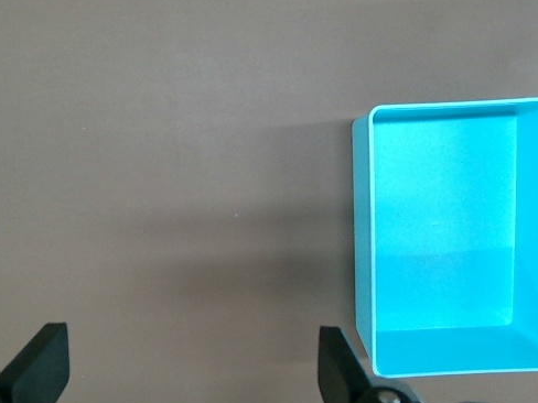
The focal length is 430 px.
<question>How far away from the viewer does the blue bin at pixel column 362, row 248 sit? (in millimetres) A rough figure will do. Just the number.</question>
<answer>547</answer>
<question>Which way is the blue bin at pixel column 362, row 248 from the fingertips, left or right, and how far? (in millimetres) A rough figure will do.</question>
<answer>right by 190</answer>
